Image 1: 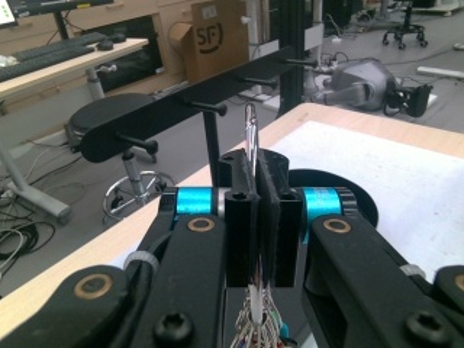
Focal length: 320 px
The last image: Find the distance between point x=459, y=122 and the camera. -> 1.76 m
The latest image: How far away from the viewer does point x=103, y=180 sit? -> 1.71 m
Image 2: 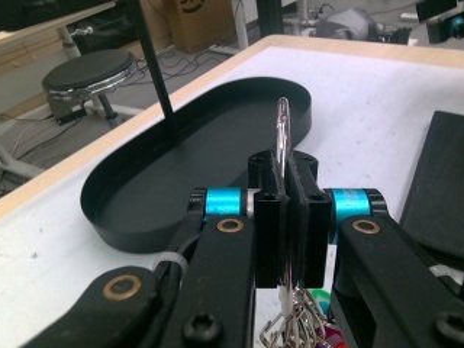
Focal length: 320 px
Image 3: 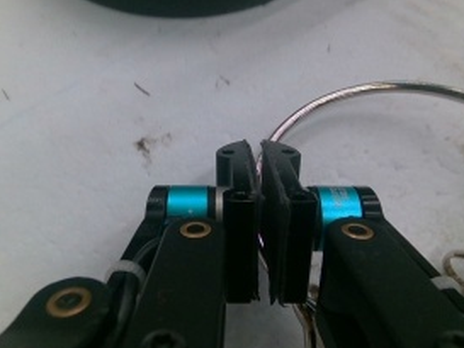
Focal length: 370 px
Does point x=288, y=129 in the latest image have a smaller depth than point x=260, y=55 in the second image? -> Yes
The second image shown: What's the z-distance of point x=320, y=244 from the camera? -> 0.08 m
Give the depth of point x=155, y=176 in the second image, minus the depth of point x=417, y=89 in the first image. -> -1.28 m
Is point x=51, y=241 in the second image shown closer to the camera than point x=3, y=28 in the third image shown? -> No
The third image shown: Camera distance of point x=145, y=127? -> 0.13 m
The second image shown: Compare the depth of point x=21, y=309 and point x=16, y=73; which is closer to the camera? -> Point x=21, y=309
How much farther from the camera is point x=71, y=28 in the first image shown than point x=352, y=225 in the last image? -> 1.91 m
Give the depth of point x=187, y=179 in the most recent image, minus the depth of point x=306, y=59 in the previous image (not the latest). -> -0.41 m
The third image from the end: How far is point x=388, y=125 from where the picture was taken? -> 0.59 m
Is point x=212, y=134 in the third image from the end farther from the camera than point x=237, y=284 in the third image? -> Yes
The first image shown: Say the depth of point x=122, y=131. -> 0.22 m
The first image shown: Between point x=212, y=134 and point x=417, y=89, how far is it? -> 1.71 m
